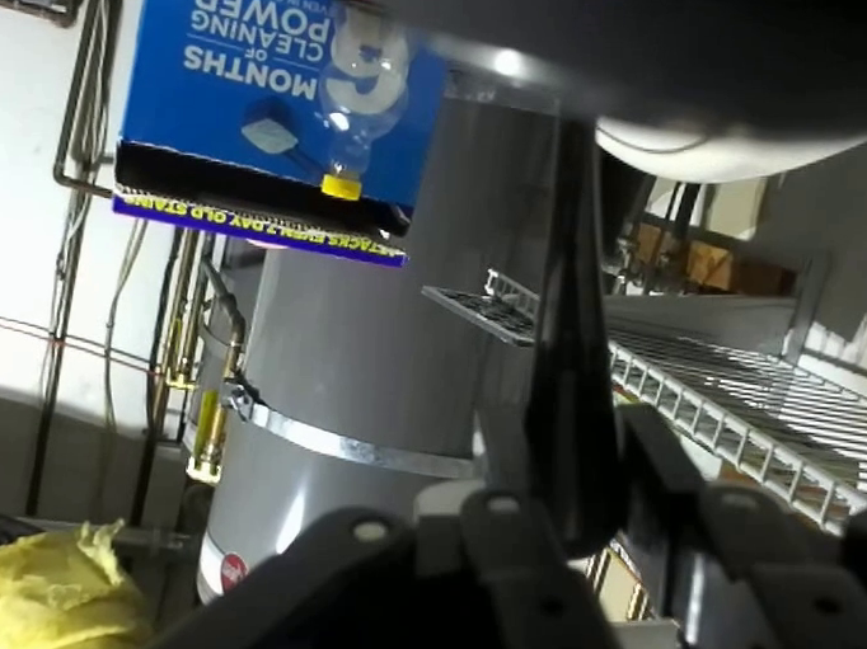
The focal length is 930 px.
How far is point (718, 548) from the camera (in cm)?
11.8
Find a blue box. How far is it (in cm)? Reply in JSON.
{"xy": [289, 85], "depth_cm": 89.0}
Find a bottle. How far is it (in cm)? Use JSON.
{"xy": [362, 76], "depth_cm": 90.1}
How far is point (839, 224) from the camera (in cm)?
97.0
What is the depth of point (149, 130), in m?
0.874
